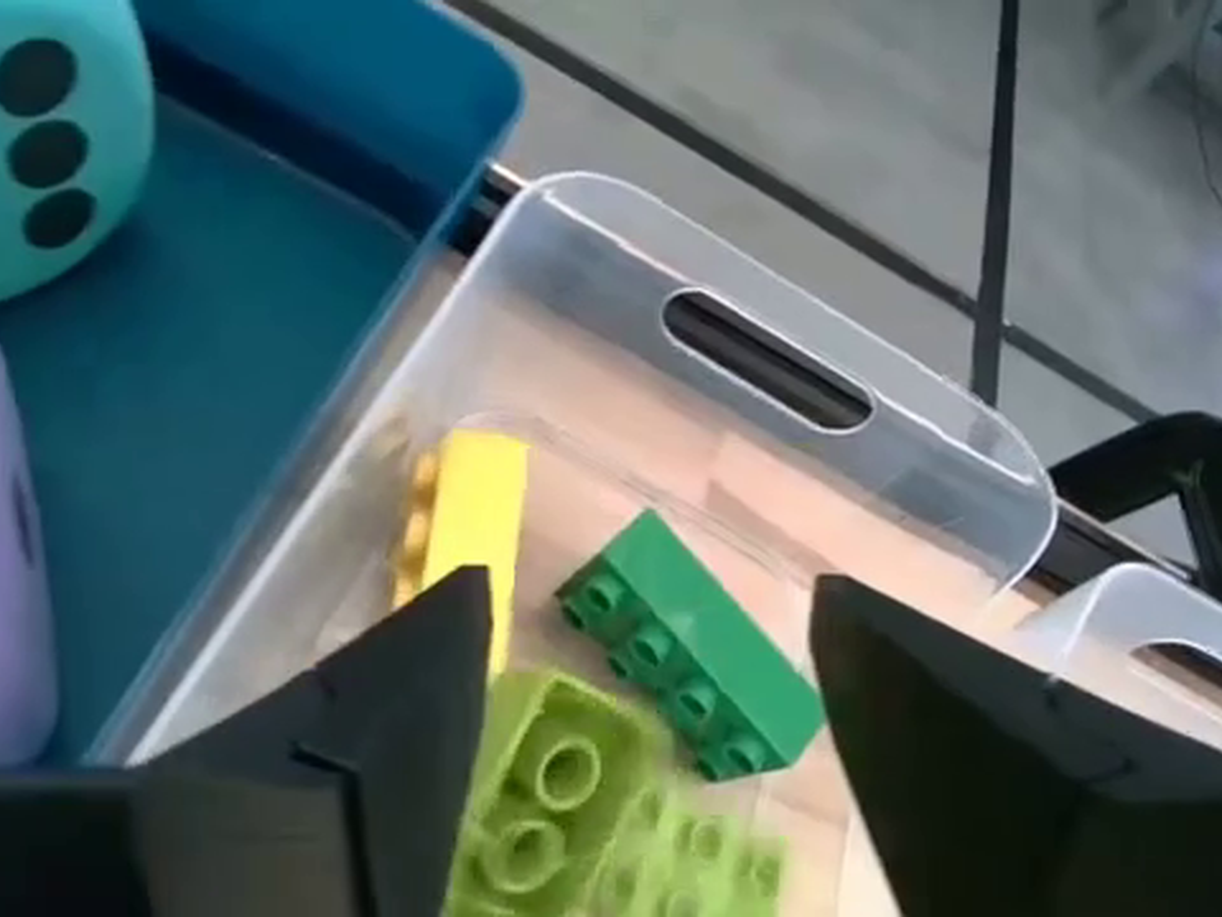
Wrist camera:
If someone viewed this photo upside down, would the yellow brick seen at x=454, y=497 look lower than the green brick seen at x=691, y=635 to them?
(A) yes (B) no
-> A
Drawing a vertical divider line midway between the green brick seen at x=691, y=635 and the yellow brick seen at x=454, y=497, which side of it is the green brick seen at x=691, y=635 on, right or left?
(A) right (B) left
-> A
To set a cup at the far right of the pair in the image, next to which object should it go, the yellow brick seen at x=454, y=497 or the green brick seen at x=691, y=635?
(A) the yellow brick (B) the green brick
-> B
Would the green brick seen at x=691, y=635 have a bigger row number than the lime brick seen at x=576, y=780 in an image array where row 0 is the top?
(A) yes (B) no
-> B
